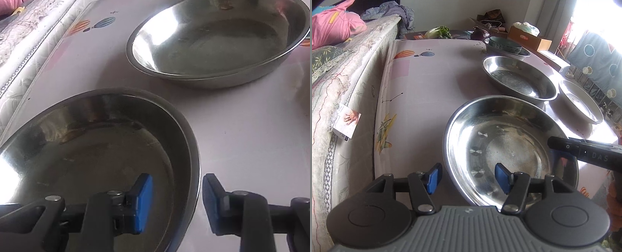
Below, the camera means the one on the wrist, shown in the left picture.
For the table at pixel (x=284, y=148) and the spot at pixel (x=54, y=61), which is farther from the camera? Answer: The spot at pixel (x=54, y=61).
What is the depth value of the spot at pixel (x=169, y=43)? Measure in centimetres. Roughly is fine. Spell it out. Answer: Thirty-three centimetres.
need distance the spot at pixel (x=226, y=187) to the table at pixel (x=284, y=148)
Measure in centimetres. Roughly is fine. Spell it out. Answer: Five centimetres.
